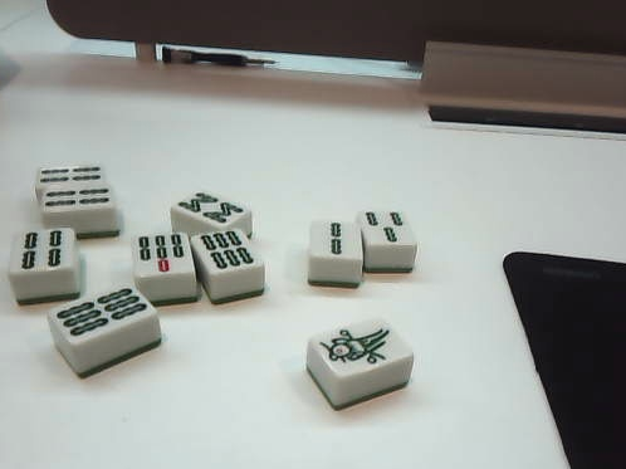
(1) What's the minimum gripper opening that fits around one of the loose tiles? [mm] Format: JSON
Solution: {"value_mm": 32}
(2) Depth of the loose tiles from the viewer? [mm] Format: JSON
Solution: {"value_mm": 311}
